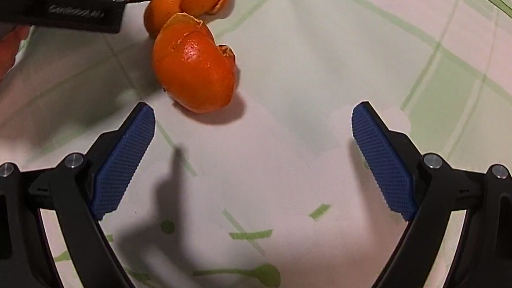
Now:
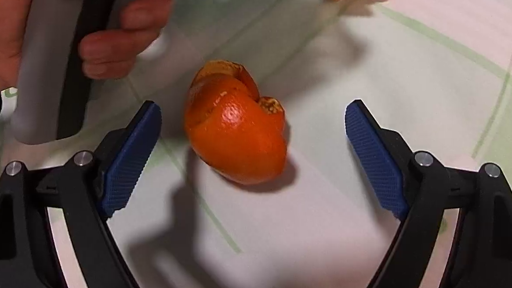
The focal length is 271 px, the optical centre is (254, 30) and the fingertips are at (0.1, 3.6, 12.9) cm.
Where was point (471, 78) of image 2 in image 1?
[401, 43]
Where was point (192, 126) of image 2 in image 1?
[159, 61]
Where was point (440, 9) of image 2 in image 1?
out of view
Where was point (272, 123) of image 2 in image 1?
[224, 63]
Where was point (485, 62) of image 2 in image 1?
[417, 32]
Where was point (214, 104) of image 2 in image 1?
[178, 42]
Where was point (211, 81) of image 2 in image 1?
[176, 25]
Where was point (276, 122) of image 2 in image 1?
[227, 62]
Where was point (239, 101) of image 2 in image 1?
[199, 41]
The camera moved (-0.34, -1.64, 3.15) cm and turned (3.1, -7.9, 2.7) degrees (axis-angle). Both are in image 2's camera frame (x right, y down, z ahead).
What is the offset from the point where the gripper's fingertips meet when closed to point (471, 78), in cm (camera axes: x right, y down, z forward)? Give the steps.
In image 1: (401, 43)
Lens distortion: too large to triangulate
Estimated depth ≈ 12.2 cm
Right of the camera ≈ 13.0 cm
Down from the camera ≈ 2.9 cm
From the fingertips = (right, down, depth) - fingertips = (13.0, 2.9, 12.2) - (0.1, 3.6, 12.9) = (12.9, -0.7, -0.7) cm
Would the fingertips close on that exact spot? no
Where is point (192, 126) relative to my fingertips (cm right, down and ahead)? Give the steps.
In image 1: (159, 61)
Lens distortion: too large to triangulate
Estimated depth ≈ 11.2 cm
Right of the camera ≈ -2.8 cm
Down from the camera ≈ 4.3 cm
From the fingertips = (right, down, depth) - fingertips = (-2.8, 4.3, 11.2) - (0.1, 3.6, 12.9) = (-2.9, 0.7, -1.7) cm
Would the fingertips close on that exact spot? maybe
